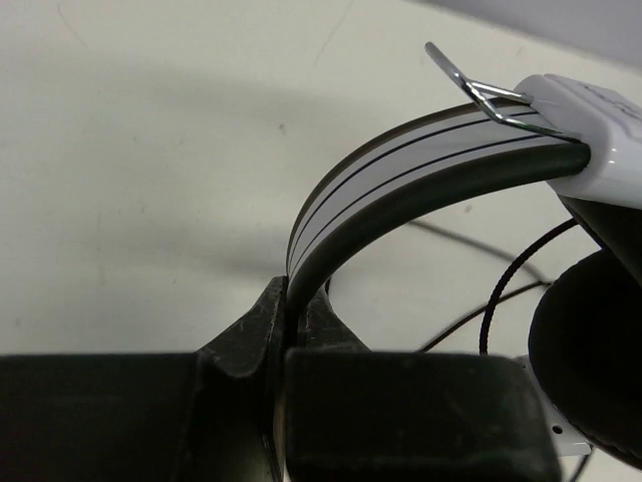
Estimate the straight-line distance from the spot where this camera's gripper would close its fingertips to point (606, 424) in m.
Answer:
0.132

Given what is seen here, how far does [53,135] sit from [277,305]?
0.296 meters

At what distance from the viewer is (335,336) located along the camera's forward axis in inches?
3.55

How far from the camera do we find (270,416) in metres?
0.079

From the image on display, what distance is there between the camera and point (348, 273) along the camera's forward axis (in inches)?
14.45

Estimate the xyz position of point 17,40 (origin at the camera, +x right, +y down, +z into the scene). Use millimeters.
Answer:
(-234, -161, 309)

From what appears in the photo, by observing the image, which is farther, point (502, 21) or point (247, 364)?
point (502, 21)

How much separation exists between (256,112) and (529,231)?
1.046ft

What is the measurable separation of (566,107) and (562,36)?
48.2cm

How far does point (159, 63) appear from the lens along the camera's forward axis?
339 millimetres

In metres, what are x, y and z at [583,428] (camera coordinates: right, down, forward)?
(0.110, 0.075, 0.159)

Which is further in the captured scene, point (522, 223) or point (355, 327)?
point (522, 223)

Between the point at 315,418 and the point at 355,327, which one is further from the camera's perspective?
the point at 355,327

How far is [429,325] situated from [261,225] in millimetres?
190

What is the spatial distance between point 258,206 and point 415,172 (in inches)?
10.60

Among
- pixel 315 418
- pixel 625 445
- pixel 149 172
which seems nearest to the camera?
pixel 315 418

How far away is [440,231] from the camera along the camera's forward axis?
40.1 cm

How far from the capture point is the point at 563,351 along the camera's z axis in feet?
0.569

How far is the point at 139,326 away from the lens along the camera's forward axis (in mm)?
312

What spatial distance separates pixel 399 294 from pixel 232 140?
21.2 centimetres

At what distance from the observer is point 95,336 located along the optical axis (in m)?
0.302

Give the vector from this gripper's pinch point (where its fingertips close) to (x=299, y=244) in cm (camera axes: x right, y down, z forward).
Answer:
(0.1, -1.7, -3.6)

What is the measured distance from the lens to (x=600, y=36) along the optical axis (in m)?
0.449

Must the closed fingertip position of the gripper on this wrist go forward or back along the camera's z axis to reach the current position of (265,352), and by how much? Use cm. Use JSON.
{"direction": "back", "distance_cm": 6.9}

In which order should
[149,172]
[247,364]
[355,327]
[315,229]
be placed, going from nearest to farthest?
1. [247,364]
2. [315,229]
3. [149,172]
4. [355,327]

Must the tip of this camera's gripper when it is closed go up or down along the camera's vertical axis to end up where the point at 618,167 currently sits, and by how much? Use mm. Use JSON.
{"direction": "up", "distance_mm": 32}

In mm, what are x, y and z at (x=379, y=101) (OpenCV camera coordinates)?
(67, -144, 398)
